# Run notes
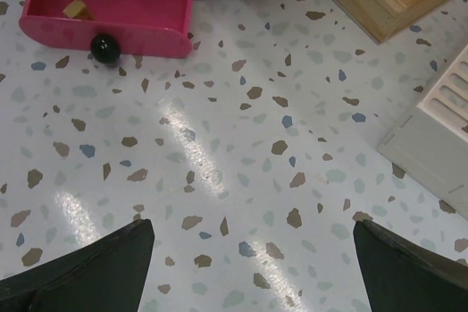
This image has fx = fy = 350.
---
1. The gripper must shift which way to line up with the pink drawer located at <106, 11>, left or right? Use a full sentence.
The side of the gripper that the pink drawer located at <106, 11> is on is the left.
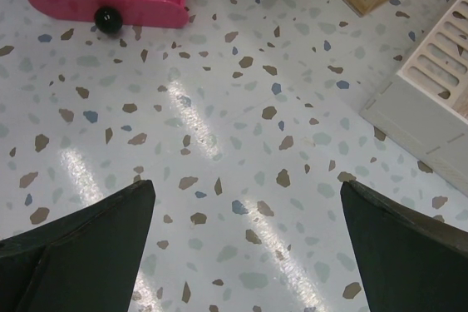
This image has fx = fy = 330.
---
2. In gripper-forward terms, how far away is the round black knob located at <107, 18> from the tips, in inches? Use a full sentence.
Ignoring sideways offset, the round black knob located at <107, 18> is ahead of the fingertips along the gripper's axis by 10.2 inches.
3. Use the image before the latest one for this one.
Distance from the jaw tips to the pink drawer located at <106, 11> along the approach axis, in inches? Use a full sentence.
Along the tool axis, the pink drawer located at <106, 11> sits beyond the tool tip by 13.1 inches.
